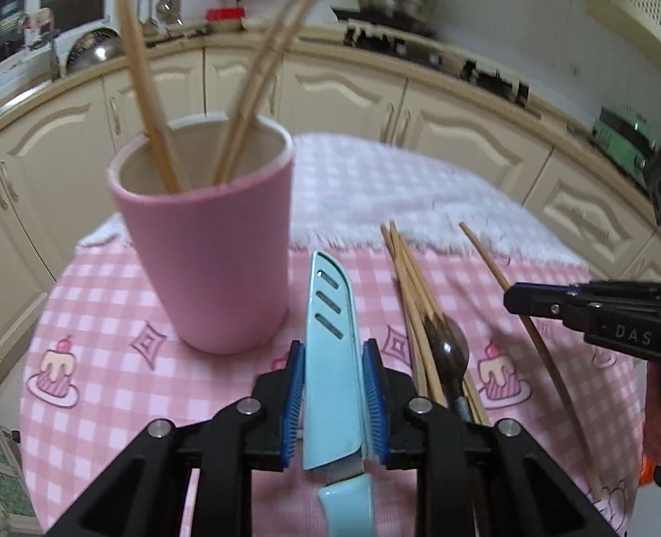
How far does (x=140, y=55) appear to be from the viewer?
9.8 centimetres

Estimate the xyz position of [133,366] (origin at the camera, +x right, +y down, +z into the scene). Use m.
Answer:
(-0.120, 0.059, 0.144)

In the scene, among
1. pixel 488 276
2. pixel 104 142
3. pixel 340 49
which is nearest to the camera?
pixel 488 276

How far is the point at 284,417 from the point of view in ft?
0.26

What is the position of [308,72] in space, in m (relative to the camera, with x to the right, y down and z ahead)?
(-0.067, -0.594, 0.756)

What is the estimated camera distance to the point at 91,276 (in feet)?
0.59

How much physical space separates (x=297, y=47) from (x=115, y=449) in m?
0.97

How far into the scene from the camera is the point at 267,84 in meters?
0.13

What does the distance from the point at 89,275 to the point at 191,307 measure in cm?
13.8

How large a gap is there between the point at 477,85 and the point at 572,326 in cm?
77.2

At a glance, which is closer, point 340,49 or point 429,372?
point 429,372

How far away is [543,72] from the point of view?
0.75 metres

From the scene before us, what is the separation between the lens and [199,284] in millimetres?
117

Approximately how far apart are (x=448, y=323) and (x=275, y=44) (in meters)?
0.20

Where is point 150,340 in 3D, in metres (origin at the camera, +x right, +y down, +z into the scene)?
(-0.113, 0.045, 0.158)

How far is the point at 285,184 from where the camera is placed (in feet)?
0.37

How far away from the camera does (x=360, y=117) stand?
776 millimetres

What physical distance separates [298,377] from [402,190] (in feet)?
0.83

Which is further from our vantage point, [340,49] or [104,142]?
[104,142]

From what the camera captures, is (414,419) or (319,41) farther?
(319,41)

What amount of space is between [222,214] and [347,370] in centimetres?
7.7

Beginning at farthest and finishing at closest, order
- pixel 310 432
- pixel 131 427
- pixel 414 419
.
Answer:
pixel 131 427 > pixel 310 432 > pixel 414 419

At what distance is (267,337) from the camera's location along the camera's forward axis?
0.17m
